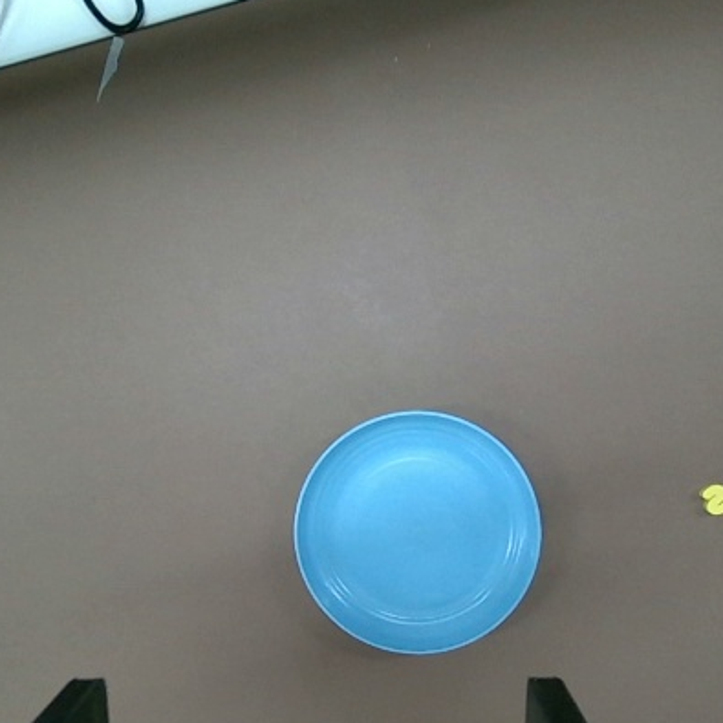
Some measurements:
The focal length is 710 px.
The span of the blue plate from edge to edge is 19.7 cm.
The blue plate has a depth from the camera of 58.7 cm.
